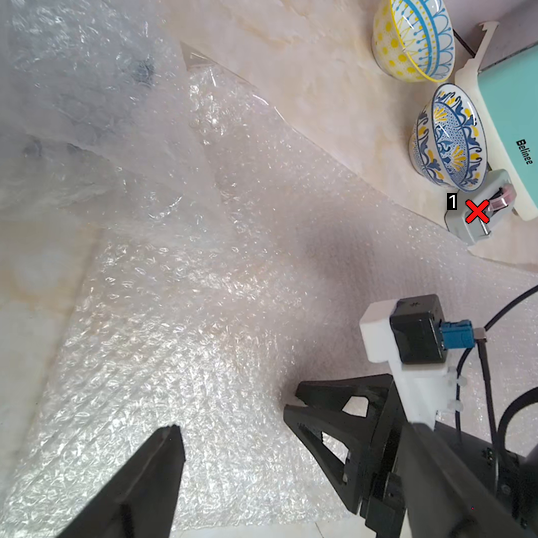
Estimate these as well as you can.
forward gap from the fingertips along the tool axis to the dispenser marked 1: 35 cm
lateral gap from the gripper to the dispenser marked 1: right 24 cm
